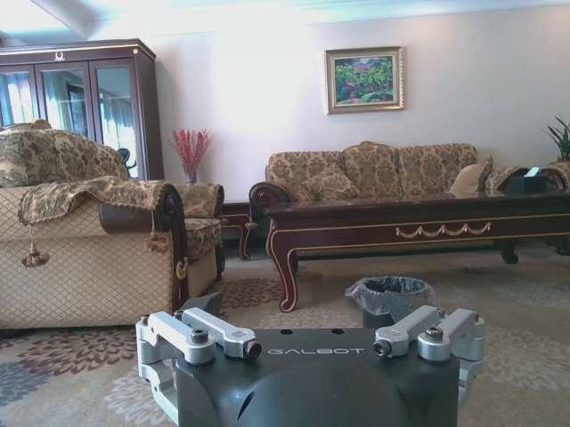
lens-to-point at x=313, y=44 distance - 12 feet
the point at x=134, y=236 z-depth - 5 feet
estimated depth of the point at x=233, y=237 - 12 feet
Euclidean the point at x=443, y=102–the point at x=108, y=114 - 11 feet
